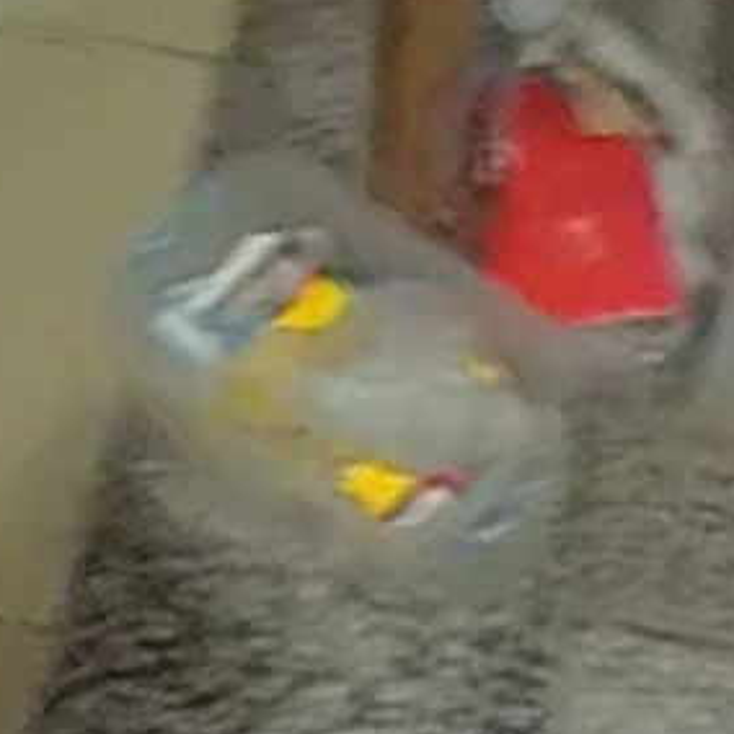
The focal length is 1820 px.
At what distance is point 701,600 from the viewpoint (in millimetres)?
1528

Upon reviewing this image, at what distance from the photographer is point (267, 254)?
144.3 cm

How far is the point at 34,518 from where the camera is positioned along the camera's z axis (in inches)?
58.09

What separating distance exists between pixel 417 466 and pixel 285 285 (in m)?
0.18

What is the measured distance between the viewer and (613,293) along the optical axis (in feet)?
4.86

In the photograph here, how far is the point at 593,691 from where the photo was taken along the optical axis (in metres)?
1.46

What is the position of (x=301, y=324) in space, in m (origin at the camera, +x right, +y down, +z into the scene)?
(-0.052, -0.034, 1.432)

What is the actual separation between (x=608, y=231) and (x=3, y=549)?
554 mm

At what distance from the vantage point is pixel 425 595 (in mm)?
1470

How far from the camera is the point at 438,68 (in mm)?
1585

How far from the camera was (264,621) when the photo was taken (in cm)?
145.7

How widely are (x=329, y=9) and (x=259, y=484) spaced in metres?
0.68

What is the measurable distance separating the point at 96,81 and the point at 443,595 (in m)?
0.71

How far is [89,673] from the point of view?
144.3 centimetres

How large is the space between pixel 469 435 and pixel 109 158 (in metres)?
0.68

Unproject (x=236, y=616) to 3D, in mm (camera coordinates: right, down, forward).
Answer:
(-103, 197, 1456)

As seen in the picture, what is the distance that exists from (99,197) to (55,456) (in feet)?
1.64

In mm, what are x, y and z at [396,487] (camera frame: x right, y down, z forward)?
(23, 93, 1431)
